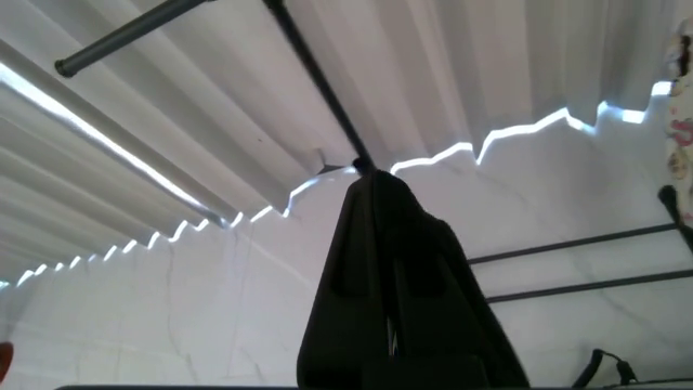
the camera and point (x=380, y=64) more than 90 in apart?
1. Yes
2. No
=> 2. No
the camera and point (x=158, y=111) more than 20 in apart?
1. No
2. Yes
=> 2. Yes
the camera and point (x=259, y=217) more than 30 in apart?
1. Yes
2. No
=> 1. Yes
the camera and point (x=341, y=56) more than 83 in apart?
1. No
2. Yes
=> 1. No
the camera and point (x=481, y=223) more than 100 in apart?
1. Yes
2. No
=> 2. No
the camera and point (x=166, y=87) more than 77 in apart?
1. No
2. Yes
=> 1. No
